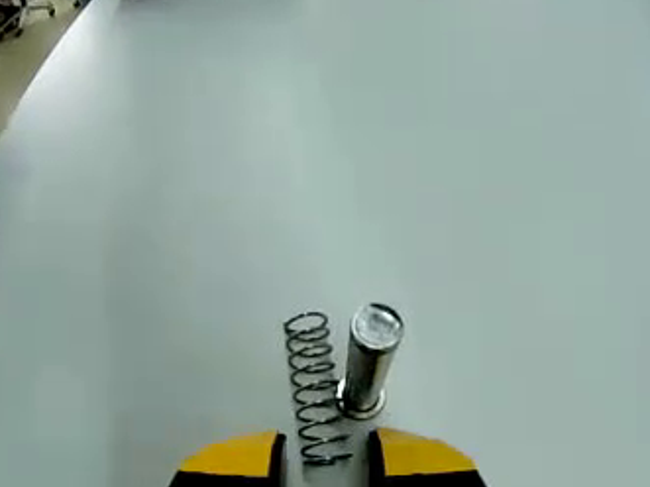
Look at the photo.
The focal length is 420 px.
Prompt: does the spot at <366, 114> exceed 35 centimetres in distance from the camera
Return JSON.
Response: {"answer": false}

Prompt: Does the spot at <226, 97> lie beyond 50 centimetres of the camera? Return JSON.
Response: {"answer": false}

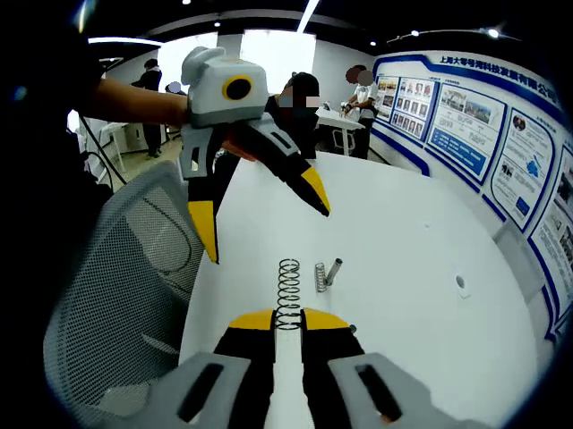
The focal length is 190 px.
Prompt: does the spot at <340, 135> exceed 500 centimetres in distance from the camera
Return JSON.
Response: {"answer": false}

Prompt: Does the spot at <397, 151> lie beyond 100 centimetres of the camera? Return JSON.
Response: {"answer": true}

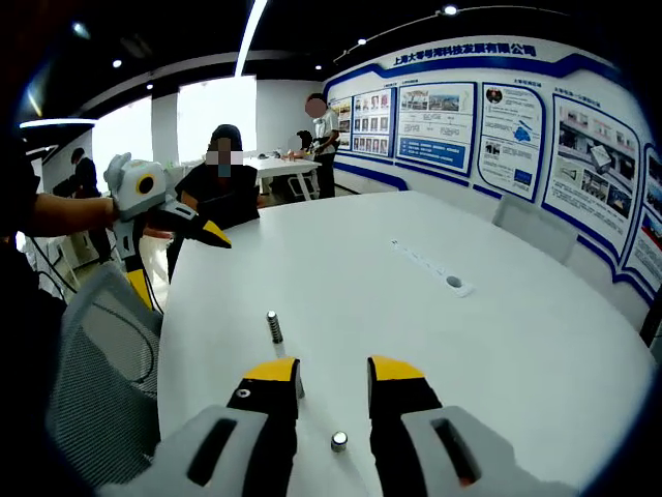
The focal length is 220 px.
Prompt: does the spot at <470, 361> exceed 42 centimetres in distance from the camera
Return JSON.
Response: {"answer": false}

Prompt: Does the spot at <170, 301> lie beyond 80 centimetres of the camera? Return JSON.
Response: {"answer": false}

